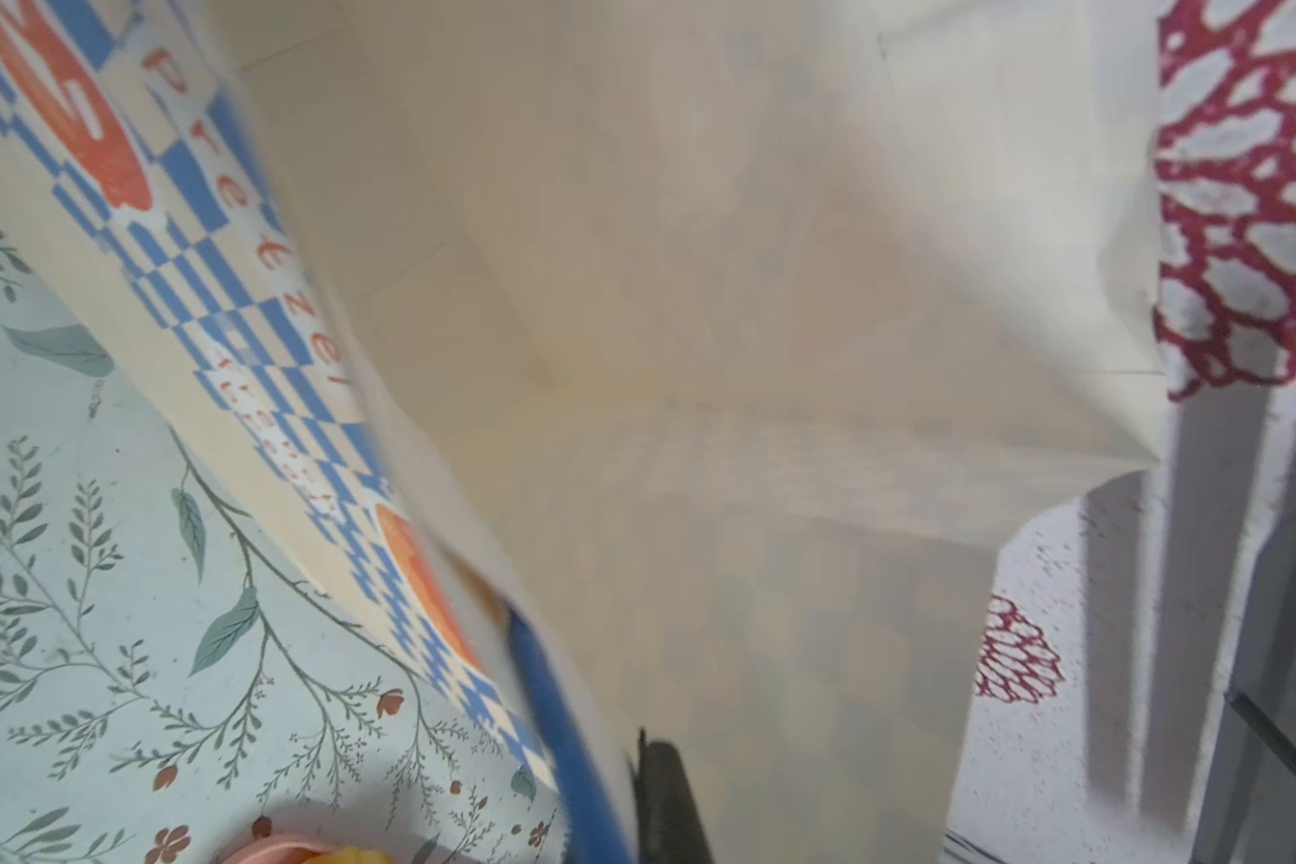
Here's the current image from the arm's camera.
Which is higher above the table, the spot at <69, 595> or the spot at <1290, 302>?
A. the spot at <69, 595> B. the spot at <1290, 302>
B.
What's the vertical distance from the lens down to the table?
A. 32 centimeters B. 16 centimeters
A.
